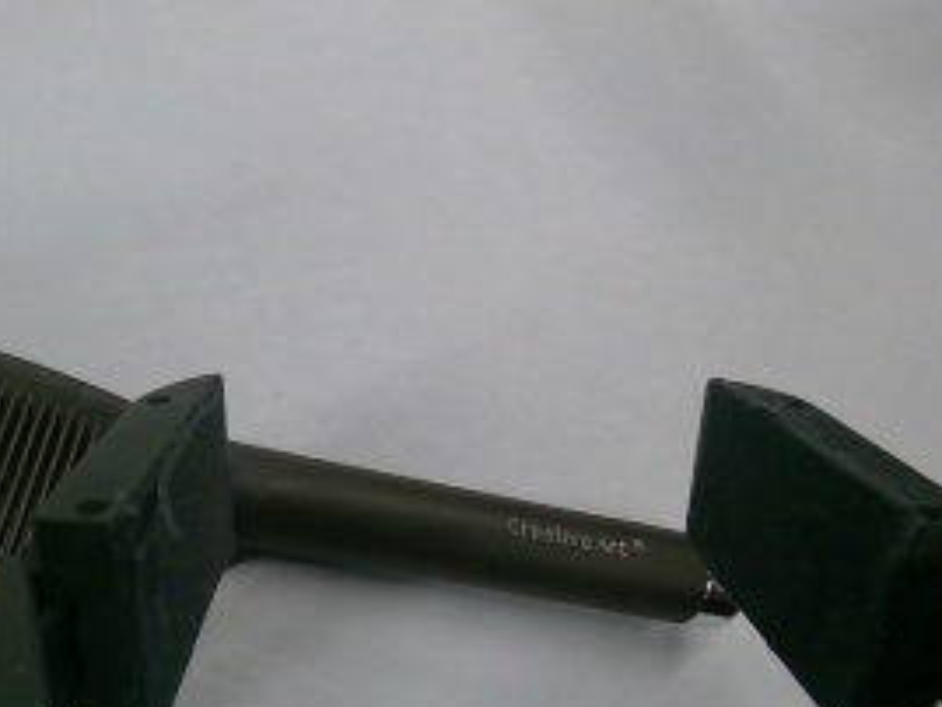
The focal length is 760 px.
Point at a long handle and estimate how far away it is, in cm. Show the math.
Location: (327, 512)
Endpoints: (472, 581), (489, 495)
Span in pixels = sqrt((489 - 472)^2 + (581 - 495)^2) = 88 px
Real span ≈ 1.7 cm
Depth = focal length * real span / span in pixels = 760 * 1.7 / 88 = 14.7 cm
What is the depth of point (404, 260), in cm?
19.5
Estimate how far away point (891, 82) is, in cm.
31.4
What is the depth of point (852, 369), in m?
0.225
